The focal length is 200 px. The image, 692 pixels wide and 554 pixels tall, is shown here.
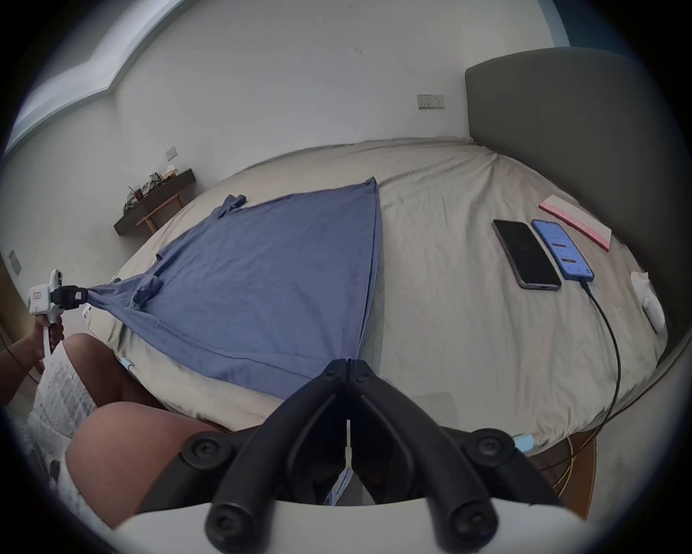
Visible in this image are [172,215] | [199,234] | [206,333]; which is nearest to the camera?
[206,333]

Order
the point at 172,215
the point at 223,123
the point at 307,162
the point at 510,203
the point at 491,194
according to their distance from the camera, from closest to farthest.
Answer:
the point at 510,203
the point at 491,194
the point at 307,162
the point at 223,123
the point at 172,215

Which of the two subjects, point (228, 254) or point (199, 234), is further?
point (199, 234)

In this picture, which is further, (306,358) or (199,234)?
(199,234)

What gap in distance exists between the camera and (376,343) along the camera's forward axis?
0.637 ft

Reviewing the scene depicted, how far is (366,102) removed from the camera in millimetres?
979

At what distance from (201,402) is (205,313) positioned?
0.495 feet

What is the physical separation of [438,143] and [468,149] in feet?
0.686

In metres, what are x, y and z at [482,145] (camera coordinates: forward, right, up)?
(0.827, 0.766, 0.736)

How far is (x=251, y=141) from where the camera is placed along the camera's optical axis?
1.214m

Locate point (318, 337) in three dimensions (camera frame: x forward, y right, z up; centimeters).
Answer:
(21.1, -2.9, -6.4)

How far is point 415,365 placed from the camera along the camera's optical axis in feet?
0.557

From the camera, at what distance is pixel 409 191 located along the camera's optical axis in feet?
1.414

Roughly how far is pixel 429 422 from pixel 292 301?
226 millimetres

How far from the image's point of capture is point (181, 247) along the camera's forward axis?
0.494 metres

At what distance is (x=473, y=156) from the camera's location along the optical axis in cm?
62.1

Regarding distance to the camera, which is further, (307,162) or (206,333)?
(307,162)

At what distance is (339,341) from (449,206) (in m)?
0.332

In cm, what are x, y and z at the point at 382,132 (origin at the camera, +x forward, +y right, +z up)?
(110.8, 23.9, 93.9)

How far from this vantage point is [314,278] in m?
0.280

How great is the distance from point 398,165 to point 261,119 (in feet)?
3.849

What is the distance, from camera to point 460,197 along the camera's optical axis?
378 millimetres

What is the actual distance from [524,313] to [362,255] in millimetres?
227
